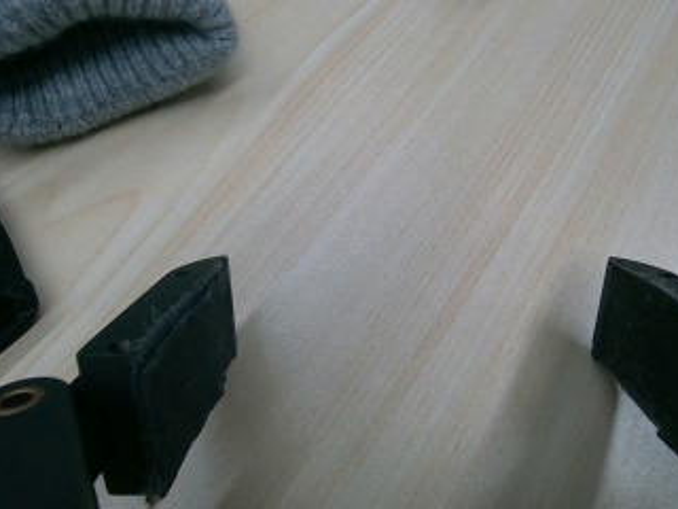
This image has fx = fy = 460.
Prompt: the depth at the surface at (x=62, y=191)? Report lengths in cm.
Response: 13.1 cm

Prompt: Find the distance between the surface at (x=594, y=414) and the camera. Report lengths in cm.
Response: 9.5 cm

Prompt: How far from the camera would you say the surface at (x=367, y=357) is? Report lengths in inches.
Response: 4.1 in

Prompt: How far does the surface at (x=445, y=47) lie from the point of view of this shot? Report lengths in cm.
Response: 14.9 cm

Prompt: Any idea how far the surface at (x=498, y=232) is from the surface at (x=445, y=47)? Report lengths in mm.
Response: 70 mm

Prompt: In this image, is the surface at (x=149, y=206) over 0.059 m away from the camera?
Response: yes

